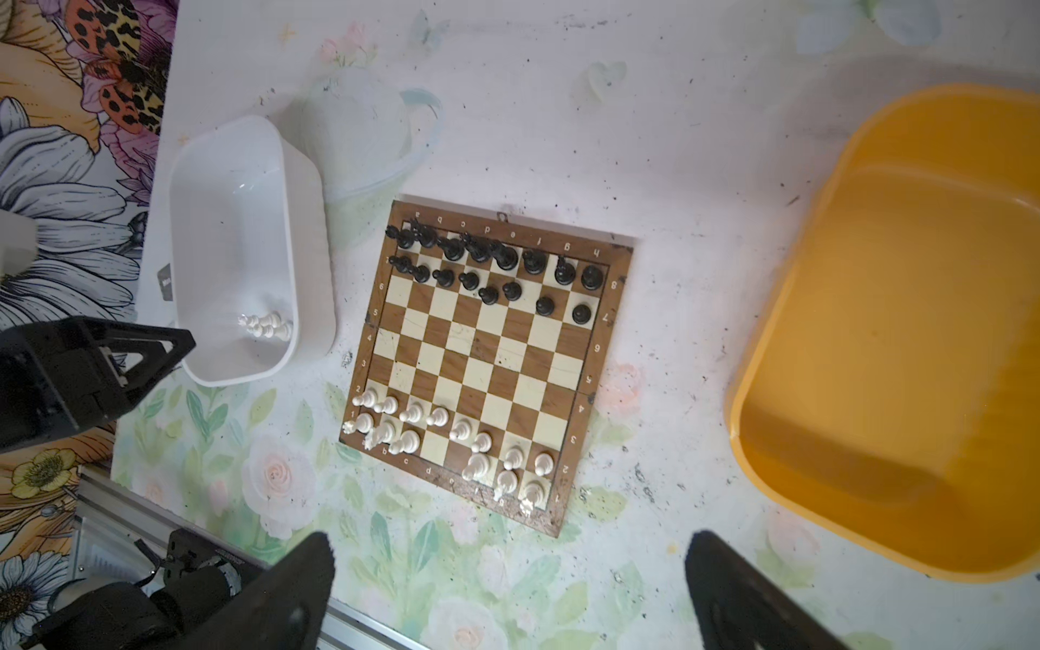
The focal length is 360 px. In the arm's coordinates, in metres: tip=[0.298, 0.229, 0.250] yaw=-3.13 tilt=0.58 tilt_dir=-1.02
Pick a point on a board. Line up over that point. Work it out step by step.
Board: pixel (504, 364)
Spot straight below the gripper: (590, 413)
Gap right in the picture: about -0.077 m
Gap up in the picture: about 0.038 m
Picture right, in the arm's axes = (cos(yaw), sin(yaw)) = (cos(-3.13), sin(-3.13)) = (-1.000, -0.012)
Picture up, in the arm's axes = (-sin(yaw), cos(yaw)) = (0.012, -1.000)
Move = gap right * picture right + gap up * picture up = -0.077 * (-1.000, -0.012) + 0.038 * (0.012, -1.000) = (0.077, -0.037) m
New position = tip + move = (0.298, 0.229) + (0.077, -0.037) = (0.375, 0.192) m
Distance to move = sqrt(0.077^2 + (-0.037)^2) = 0.085 m
Lined up to begin with (within 0.02 m)? 0.085 >= 0.02, so no
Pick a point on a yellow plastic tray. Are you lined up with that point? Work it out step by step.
Yellow plastic tray: pixel (883, 400)
Spot straight below the gripper: (590, 413)
Gap right in the picture: about 0.203 m
Gap up in the picture: about 0.017 m
Picture right, in the arm's axes = (cos(yaw), sin(yaw)) = (cos(-3.13), sin(-3.13)) = (-1.000, -0.012)
Picture up, in the arm's axes = (-sin(yaw), cos(yaw)) = (0.012, -1.000)
Move = gap right * picture right + gap up * picture up = 0.203 * (-1.000, -0.012) + 0.017 * (0.012, -1.000) = (-0.203, -0.019) m
New position = tip + move = (0.298, 0.229) + (-0.203, -0.019) = (0.095, 0.210) m
Distance to move = sqrt((-0.203)^2 + (-0.019)^2) = 0.204 m
Lined up (within 0.02 m)? 0.204 >= 0.02, so no
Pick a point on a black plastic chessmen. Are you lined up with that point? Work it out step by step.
Black plastic chessmen: pixel (536, 258)
Spot straight below the gripper: (590, 413)
Gap right in the picture: about -0.042 m
Gap up in the picture: about 0.120 m
Picture right, in the arm's axes = (cos(yaw), sin(yaw)) = (cos(-3.13), sin(-3.13)) = (-1.000, -0.012)
Picture up, in the arm's axes = (-sin(yaw), cos(yaw)) = (0.012, -1.000)
Move = gap right * picture right + gap up * picture up = -0.042 * (-1.000, -0.012) + 0.120 * (0.012, -1.000) = (0.043, -0.119) m
New position = tip + move = (0.298, 0.229) + (0.043, -0.119) = (0.341, 0.110) m
Distance to move = sqrt(0.043^2 + (-0.119)^2) = 0.127 m
Lined up (within 0.02 m)? 0.127 >= 0.02, so no
